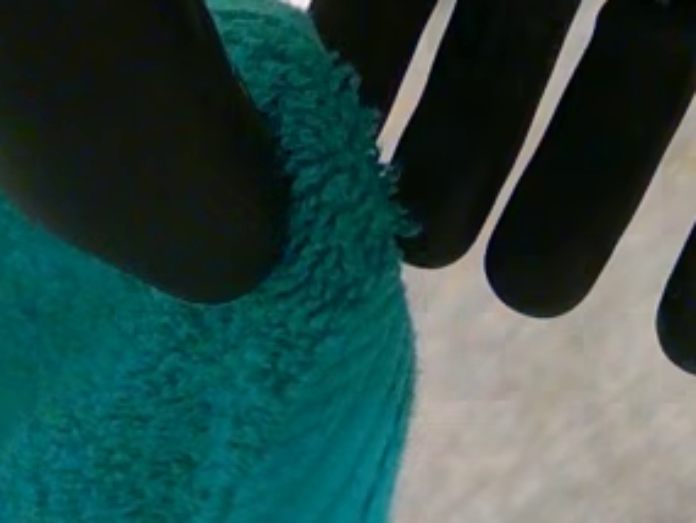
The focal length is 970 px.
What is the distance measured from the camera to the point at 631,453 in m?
0.627

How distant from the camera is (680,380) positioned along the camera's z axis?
62.9 cm

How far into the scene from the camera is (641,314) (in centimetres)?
66.7

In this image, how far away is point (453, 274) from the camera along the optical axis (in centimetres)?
78.1

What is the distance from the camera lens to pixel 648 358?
0.650m

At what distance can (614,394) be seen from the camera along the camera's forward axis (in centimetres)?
65.2

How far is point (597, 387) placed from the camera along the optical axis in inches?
26.06

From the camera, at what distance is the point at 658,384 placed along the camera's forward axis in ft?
2.091

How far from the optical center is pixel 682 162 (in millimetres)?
698
